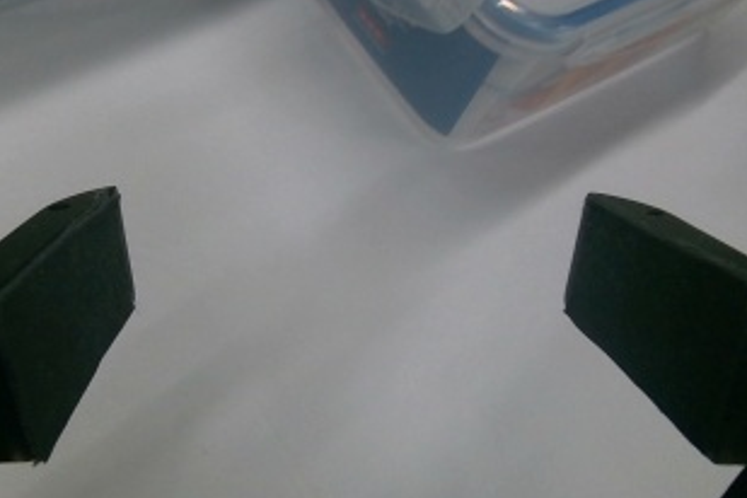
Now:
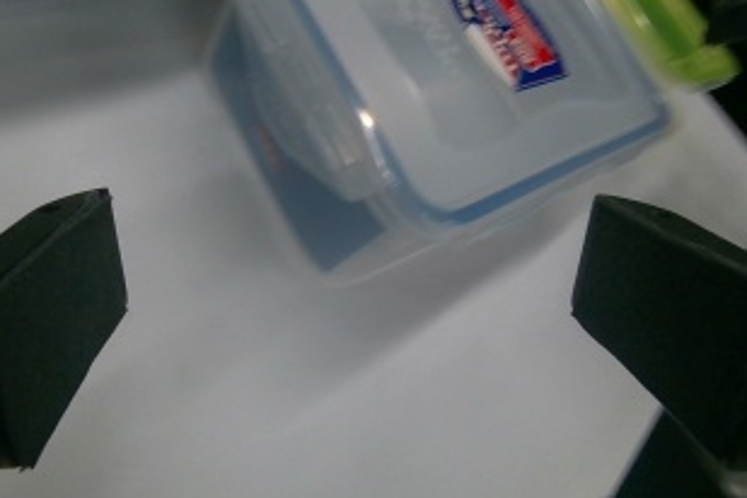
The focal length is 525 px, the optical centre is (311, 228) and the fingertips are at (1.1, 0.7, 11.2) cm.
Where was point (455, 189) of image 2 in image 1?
out of view
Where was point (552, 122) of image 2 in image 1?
out of view
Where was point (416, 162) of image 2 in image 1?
out of view
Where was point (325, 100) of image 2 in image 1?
out of view
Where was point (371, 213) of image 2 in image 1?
[476, 41]
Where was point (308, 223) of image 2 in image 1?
[420, 87]
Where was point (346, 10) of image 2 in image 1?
out of view
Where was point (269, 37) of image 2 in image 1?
out of view
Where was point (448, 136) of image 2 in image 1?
out of view
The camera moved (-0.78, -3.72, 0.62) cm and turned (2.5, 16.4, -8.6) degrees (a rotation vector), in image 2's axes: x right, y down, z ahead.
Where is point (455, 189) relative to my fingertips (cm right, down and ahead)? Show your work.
In image 1: out of view, so can't triangulate
Estimated depth ≈ 15.0 cm
Right of the camera = (x − centre x) × depth / focal length = (455 − 311) × 15.0 / 525 = 4.1 cm
Down from the camera = (y − centre y) × depth / focal length = (189 − 228) × 15.0 / 525 = -1.1 cm
From the fingertips = (right, down, depth) − fingertips = (4.1, -1.1, 15.0) − (1.1, 0.7, 11.2) = (3.0, -1.8, 3.8) cm
Is that point where the fingertips would close? no
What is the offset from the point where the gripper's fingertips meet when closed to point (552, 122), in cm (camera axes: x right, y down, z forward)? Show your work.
In image 1: out of view, so can't triangulate
Estimated depth ≈ 18.8 cm
Right of the camera = (x − centre x) × depth / focal length = (552 − 311) × 18.8 / 525 = 8.6 cm
Down from the camera = (y − centre y) × depth / focal length = (122 − 228) × 18.8 / 525 = -3.8 cm
From the fingertips = (right, down, depth) − fingertips = (8.6, -3.8, 18.8) − (1.1, 0.7, 11.2) = (7.5, -4.5, 7.6) cm
Is that point where the fingertips would close? no
